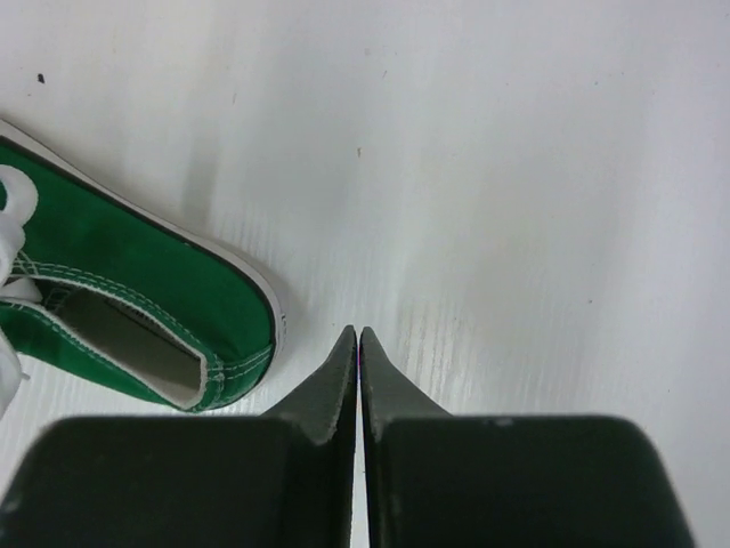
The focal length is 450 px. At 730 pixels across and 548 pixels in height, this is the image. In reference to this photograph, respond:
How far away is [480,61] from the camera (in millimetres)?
212

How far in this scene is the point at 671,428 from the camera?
209mm

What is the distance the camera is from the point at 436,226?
0.210 metres

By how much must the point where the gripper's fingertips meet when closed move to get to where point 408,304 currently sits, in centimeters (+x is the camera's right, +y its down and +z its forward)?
(2.3, -0.7, 6.1)

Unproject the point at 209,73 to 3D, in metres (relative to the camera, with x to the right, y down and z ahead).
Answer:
(-0.074, -0.096, 0.212)

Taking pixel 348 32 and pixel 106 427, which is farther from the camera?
pixel 348 32

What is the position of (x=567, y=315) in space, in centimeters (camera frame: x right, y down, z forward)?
(9.7, 1.9, 21.0)

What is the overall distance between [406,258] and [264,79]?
0.109m

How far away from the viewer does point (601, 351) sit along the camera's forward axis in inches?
8.25

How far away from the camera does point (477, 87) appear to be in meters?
0.212

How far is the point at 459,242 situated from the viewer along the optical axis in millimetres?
210

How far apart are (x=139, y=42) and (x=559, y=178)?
211mm

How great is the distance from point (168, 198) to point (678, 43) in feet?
0.837

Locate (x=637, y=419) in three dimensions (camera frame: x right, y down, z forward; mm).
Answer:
(130, 68, 209)

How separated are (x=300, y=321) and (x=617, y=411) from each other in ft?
0.512

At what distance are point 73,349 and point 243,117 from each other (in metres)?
0.125

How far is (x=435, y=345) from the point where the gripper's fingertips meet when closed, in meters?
0.071

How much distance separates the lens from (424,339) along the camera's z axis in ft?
0.688

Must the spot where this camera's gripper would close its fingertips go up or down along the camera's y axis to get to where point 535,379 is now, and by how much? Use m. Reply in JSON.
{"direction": "down", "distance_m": 0.029}

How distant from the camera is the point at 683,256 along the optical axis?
0.690 feet

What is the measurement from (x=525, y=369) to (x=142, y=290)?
16.8 cm

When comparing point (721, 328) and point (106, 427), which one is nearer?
point (106, 427)

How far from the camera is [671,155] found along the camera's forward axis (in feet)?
0.692

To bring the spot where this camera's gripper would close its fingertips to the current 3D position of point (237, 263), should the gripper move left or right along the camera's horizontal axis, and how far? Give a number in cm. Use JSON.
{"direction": "left", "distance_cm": 5.6}
